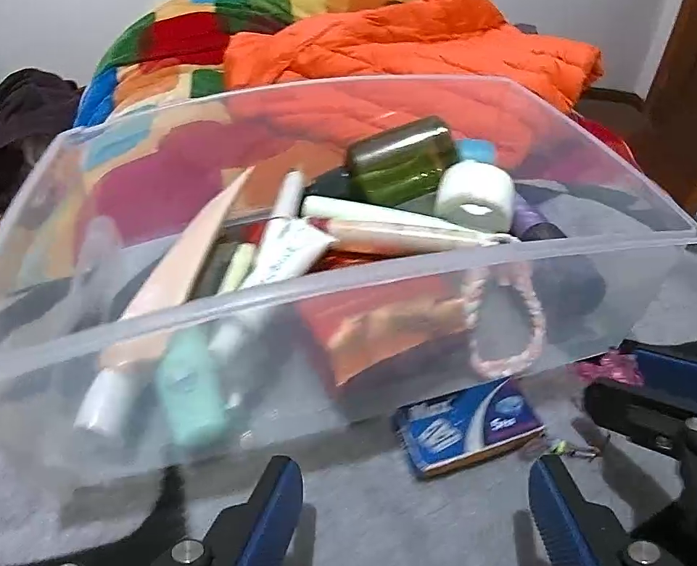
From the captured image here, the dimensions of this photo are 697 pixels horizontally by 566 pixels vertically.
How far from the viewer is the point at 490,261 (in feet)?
0.361

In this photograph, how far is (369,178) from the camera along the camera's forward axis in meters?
0.225

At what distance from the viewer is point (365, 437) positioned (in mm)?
151

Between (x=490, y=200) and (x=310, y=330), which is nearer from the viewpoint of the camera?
(x=310, y=330)

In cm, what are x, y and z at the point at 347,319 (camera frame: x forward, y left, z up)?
(11.2, 0.0, -0.9)

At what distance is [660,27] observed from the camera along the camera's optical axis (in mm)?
1618

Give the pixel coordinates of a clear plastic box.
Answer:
[345,289]

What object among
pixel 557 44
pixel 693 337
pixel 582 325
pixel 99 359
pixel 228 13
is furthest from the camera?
pixel 228 13

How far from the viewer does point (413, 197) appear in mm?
231

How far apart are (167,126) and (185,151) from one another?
1.8 centimetres

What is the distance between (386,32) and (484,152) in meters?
0.383

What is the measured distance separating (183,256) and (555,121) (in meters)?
0.190

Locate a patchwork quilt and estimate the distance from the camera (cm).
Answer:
(215, 14), 65.6 cm

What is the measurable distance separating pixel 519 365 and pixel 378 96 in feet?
0.518

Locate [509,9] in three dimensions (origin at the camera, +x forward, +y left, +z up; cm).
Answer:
(155.6, -61.6, 120.2)

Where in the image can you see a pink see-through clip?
(613, 365)

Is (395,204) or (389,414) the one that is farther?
(395,204)

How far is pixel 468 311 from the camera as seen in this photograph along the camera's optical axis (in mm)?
124

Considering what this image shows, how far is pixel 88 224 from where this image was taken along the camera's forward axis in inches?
8.55

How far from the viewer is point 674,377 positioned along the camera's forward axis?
13.2 centimetres
